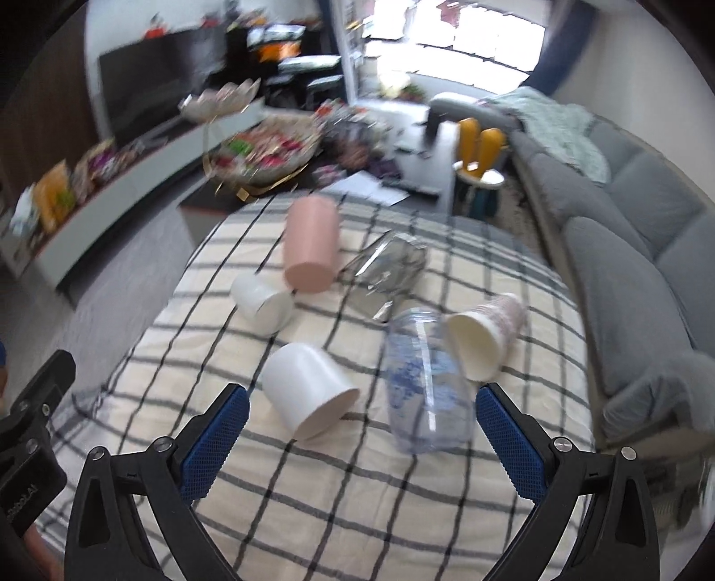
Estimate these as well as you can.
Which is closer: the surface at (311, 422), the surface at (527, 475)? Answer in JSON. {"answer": "surface at (527, 475)"}
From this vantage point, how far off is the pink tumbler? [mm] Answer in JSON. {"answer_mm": 293}
